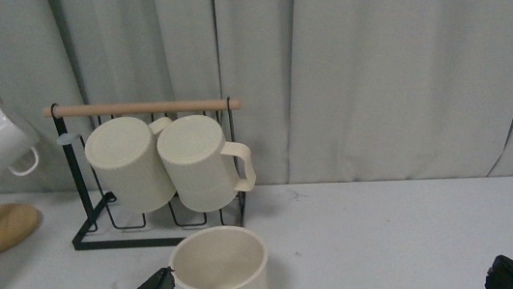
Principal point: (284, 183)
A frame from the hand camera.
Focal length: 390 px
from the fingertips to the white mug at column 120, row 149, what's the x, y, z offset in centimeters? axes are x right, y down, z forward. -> (-18.9, -6.0, 32.3)
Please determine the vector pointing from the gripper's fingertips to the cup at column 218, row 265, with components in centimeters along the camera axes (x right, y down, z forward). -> (-8.2, 7.0, 33.6)
